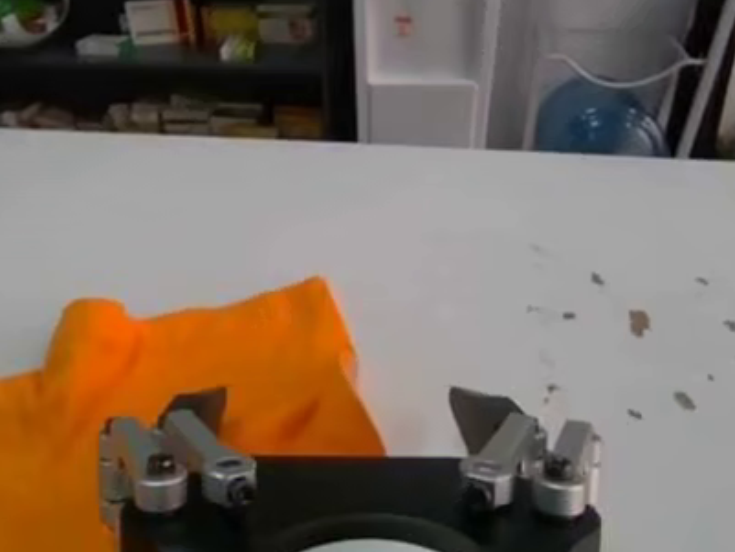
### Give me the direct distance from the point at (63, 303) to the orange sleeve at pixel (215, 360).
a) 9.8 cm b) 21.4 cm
a

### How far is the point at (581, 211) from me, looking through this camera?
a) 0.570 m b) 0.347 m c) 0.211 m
b

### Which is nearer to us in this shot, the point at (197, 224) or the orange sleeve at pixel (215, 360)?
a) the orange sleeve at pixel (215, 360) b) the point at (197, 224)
a

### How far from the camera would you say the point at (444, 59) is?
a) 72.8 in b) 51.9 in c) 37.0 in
b

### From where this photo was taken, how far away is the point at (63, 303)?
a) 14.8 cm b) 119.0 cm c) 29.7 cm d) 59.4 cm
c

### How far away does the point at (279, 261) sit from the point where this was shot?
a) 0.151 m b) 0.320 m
b

